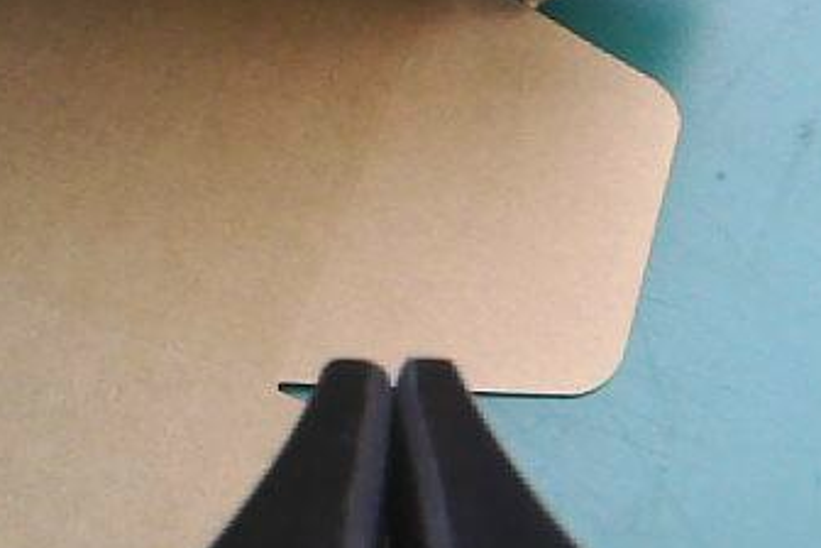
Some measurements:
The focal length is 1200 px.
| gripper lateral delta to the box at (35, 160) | left 11.8 cm |
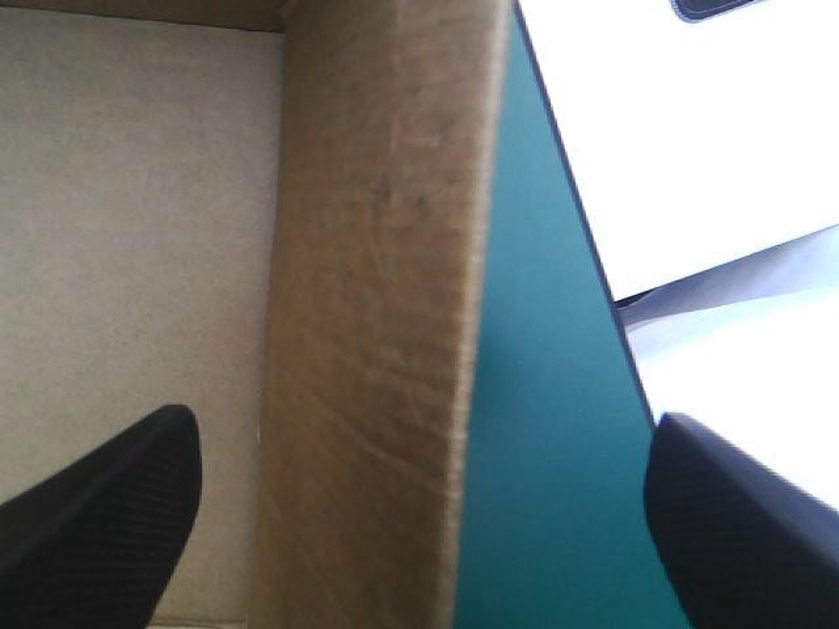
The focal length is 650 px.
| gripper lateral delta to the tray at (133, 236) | left 8.7 cm |
